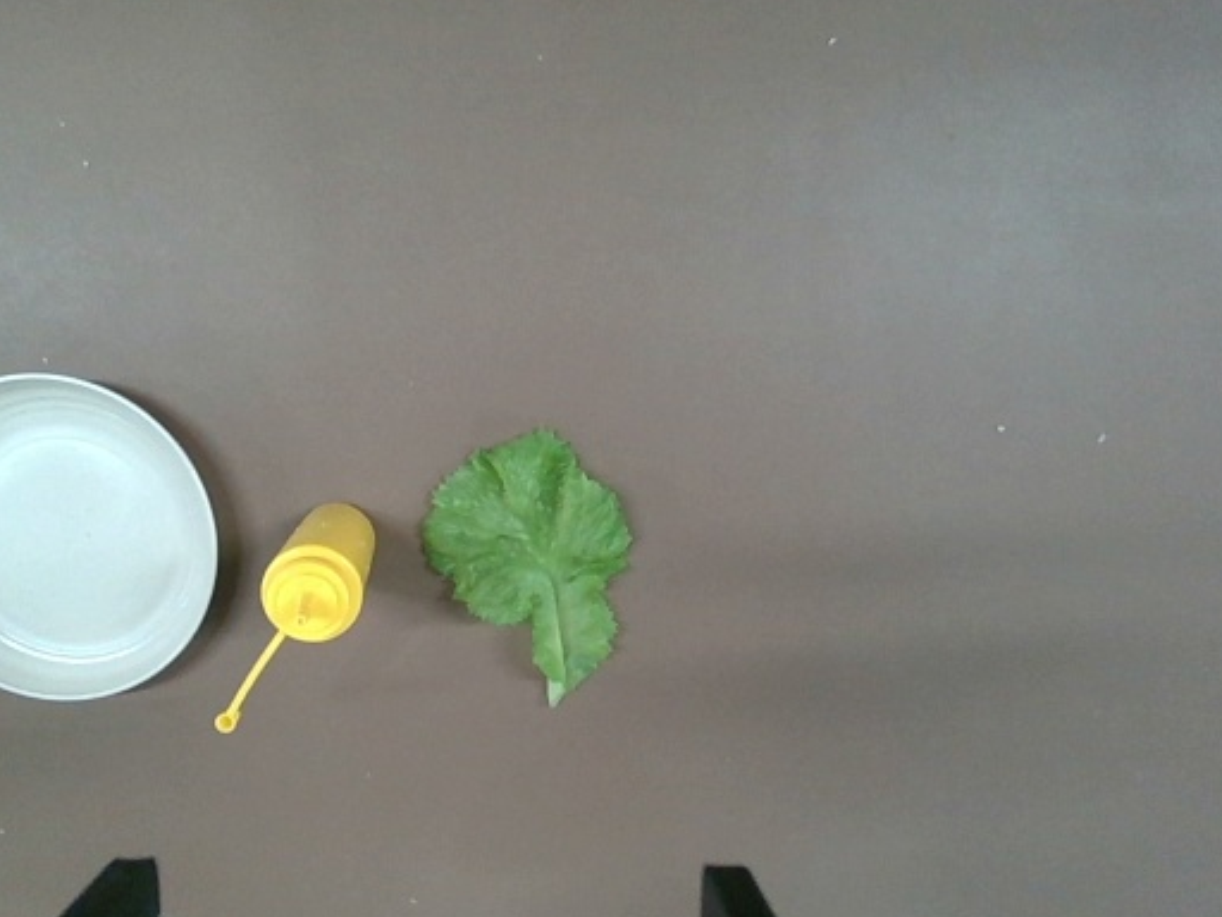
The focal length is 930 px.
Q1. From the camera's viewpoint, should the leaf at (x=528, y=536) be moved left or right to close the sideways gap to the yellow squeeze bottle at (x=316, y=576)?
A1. left

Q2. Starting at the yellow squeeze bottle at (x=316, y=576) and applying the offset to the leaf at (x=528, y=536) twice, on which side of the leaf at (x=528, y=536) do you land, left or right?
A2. right

